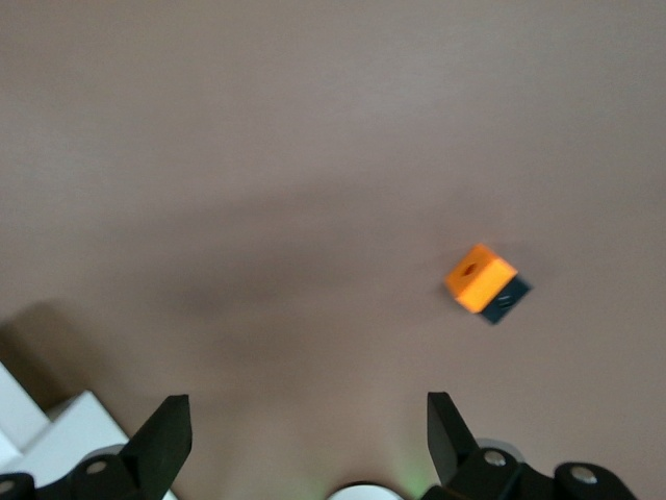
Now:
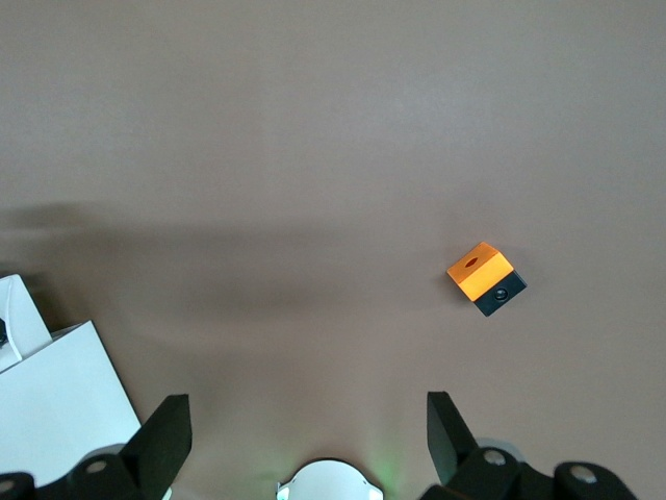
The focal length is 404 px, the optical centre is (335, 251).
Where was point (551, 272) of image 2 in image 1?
[556, 262]
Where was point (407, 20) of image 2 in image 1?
[355, 21]
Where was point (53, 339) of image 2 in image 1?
[51, 419]
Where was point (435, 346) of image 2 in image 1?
[446, 357]
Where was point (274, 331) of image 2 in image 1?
[277, 369]
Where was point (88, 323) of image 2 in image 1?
[87, 394]
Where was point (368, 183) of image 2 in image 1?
[346, 203]
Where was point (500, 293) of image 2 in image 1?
[503, 299]
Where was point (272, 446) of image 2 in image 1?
[297, 479]
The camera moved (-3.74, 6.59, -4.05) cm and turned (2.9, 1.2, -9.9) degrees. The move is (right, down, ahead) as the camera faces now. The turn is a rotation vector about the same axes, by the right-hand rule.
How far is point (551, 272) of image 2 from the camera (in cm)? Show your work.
Match in image 1: (556, 262)
Lens distortion: small
Corrected for the turn = (556, 262) rotated by (-2.9, -1.2, 9.9) degrees = (539, 319)
Disparity in y = 319 − 272 = 47 px
Pixels from centre = 319 − 251 = 68 px
Depth = (focal length × move down − pixels from centre × move ahead) / disparity = (404 × 6.59 − 68 × (-4.05)) / 47 = (2662.36 − (-275.4)) / 47 = 2937.76 / 47 = 62.5 cm
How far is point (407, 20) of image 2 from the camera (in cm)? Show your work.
Match in image 1: (355, 21)
Lens distortion: small
Corrected for the turn = (355, 21) rotated by (-2.9, -1.2, 9.9) degrees = (383, 54)
Disparity in y = 54 − 20 = 34 px
Pixels from centre = 54 − 251 = -197 px
Depth = (focal length × move down − pixels from centre × move ahead) / disparity = (404 × 6.59 − (-197) × (-4.05)) / 34 = (2662.36 − 797.85) / 34 = 1864.51 / 34 = 54.8 cm
